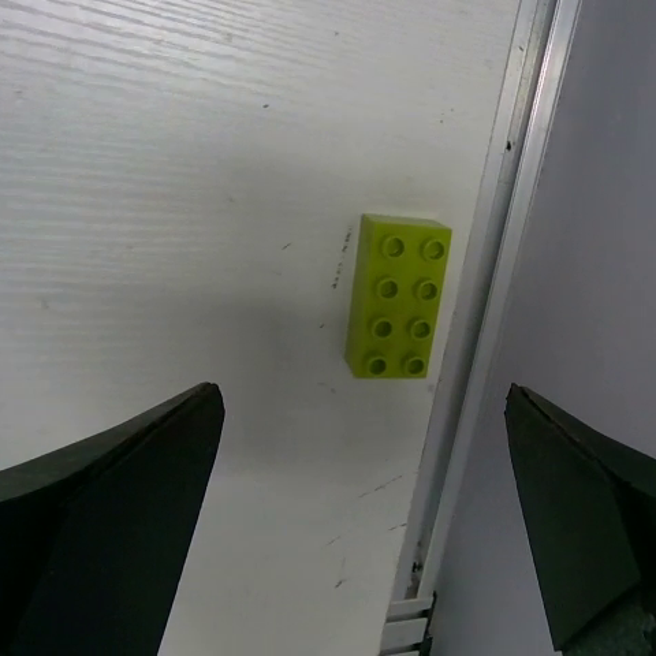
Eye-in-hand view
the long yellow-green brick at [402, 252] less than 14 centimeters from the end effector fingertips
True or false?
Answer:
True
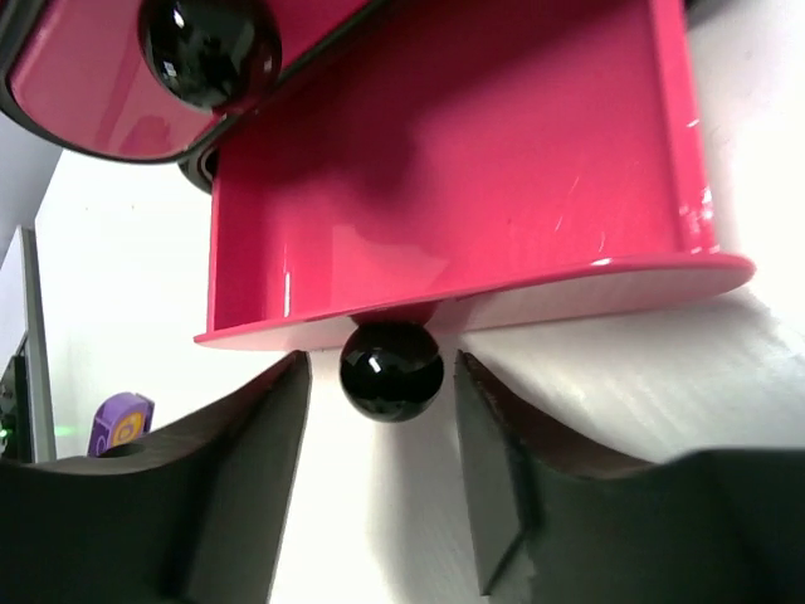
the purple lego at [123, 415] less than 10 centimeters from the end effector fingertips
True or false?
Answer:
False
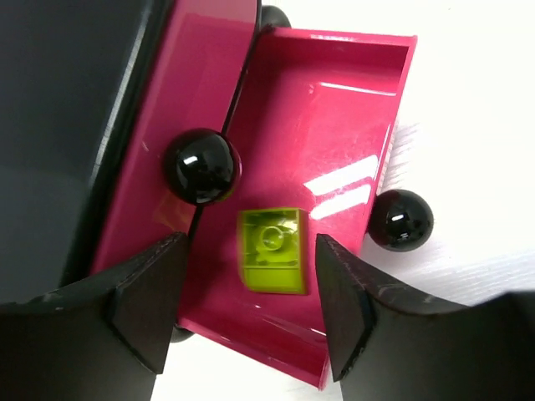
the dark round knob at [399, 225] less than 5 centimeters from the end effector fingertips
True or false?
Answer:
False
